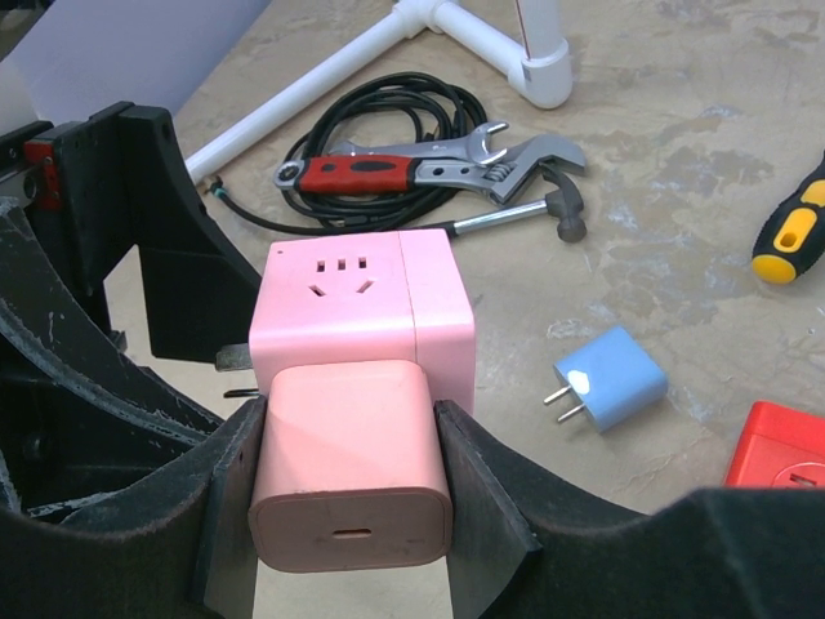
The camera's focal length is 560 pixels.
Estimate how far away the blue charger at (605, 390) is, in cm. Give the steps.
Actual size: about 4.3 cm
Edges: (580, 348), (623, 419)
Size in the image = sqrt((623 - 580)^2 + (419 - 348)^2) = 83 px
Depth = focal length * actual size / size in the image = 560 * 4.3 / 83 = 29.0 cm
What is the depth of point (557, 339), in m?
0.34
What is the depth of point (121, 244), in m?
0.20
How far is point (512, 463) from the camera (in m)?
0.10
